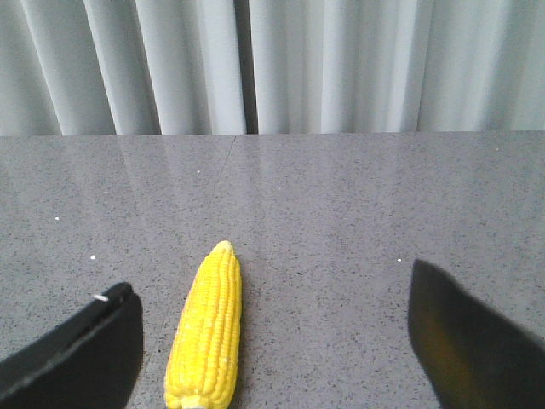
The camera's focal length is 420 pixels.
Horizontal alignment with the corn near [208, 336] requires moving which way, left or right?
left
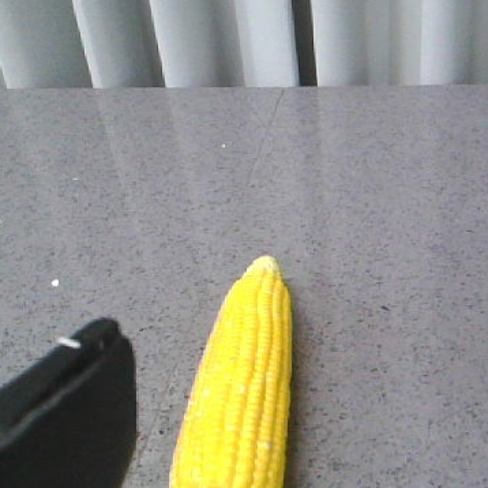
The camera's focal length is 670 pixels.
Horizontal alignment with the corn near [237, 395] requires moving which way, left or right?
left
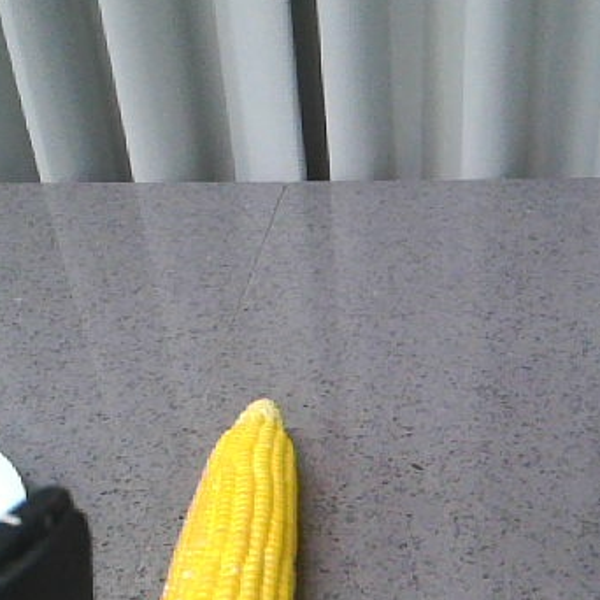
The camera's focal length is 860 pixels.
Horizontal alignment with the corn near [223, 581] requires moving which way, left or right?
left
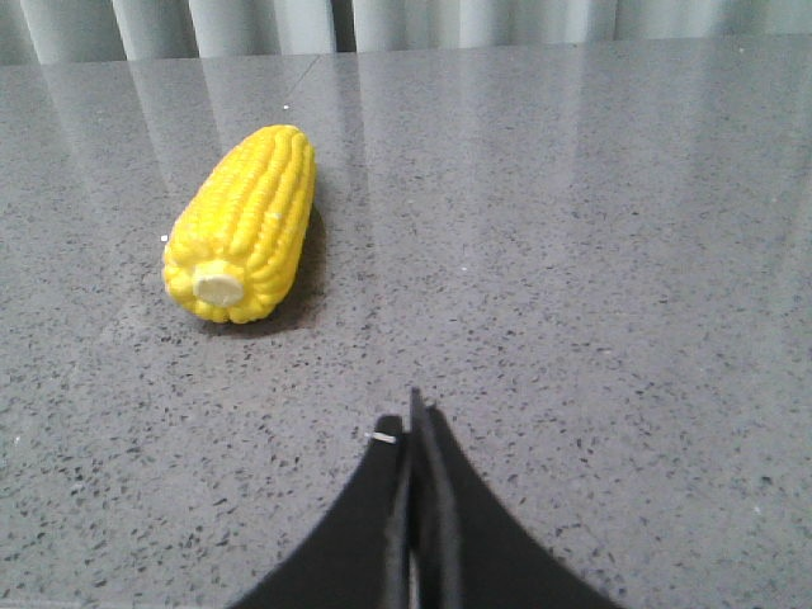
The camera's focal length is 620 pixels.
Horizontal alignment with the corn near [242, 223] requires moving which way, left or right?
left
